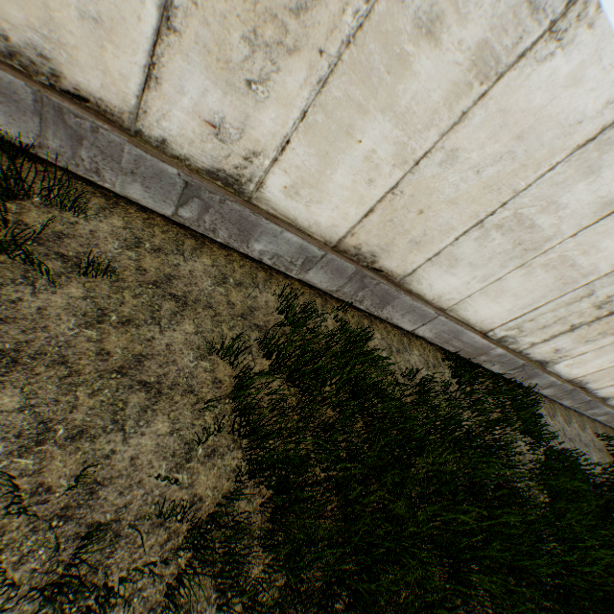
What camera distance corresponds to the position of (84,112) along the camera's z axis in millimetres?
2748

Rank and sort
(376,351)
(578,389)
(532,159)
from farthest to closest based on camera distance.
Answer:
1. (578,389)
2. (376,351)
3. (532,159)

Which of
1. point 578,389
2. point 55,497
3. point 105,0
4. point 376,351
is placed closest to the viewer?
point 55,497

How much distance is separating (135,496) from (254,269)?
2.82 meters

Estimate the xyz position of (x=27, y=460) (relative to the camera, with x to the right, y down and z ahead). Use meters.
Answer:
(-1.81, 0.99, 1.99)

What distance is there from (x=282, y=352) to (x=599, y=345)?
662 cm

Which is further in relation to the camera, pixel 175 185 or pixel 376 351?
pixel 376 351

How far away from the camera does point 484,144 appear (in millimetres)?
3041

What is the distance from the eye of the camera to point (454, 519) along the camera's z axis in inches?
148

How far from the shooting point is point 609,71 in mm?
2594

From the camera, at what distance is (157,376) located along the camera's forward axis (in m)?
2.74

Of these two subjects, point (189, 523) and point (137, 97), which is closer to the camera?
point (189, 523)

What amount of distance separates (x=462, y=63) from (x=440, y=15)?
41 centimetres

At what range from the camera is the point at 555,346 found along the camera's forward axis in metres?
6.16

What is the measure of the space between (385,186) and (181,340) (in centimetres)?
270

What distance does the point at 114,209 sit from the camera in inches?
134

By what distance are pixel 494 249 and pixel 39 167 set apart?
5.38m

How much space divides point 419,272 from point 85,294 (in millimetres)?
4002

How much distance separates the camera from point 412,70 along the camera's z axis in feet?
8.40

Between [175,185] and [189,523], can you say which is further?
[175,185]

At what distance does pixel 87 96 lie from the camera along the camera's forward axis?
2.66 meters

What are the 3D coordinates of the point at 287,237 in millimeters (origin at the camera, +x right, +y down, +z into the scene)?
(-246, -871, 3844)

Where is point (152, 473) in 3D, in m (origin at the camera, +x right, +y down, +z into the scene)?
(-1.18, 1.27, 2.34)
